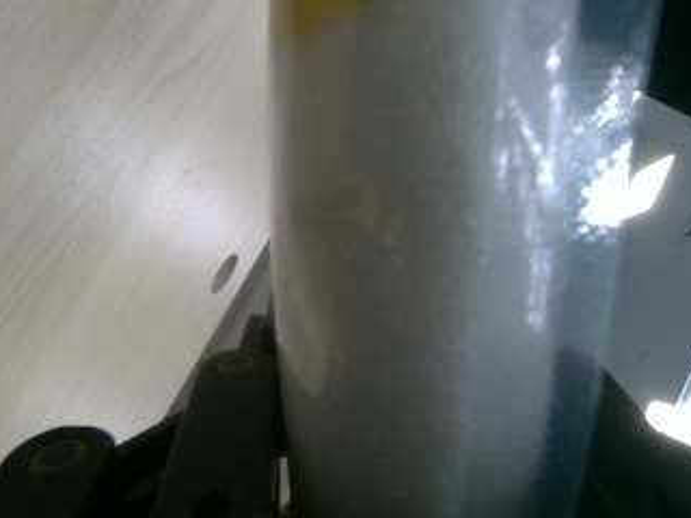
Pixel (70, 223) — depth in centimeters? 25.1cm
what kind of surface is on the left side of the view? Light wood-grain surface
Which one's nearer, pixel (130, 320) or the spot at (435, 268)? The spot at (435, 268)
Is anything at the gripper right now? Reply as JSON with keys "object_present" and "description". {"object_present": true, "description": "pale grey-white item in shiny clear plastic, right up against the camera by the gripper"}
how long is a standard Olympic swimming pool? A standard Olympic swimming pool is 50 metres long.
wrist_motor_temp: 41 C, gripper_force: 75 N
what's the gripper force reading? The gripper force reads 75 N.
Compute the depth of pixel (186, 240) in camera coordinates. (Unit: centimeters) 40.0cm
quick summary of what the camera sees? A pale item in shiny clear plastic fills the middle of the view, with black gripper parts at the bottom and a light wood-grain surface on the left.
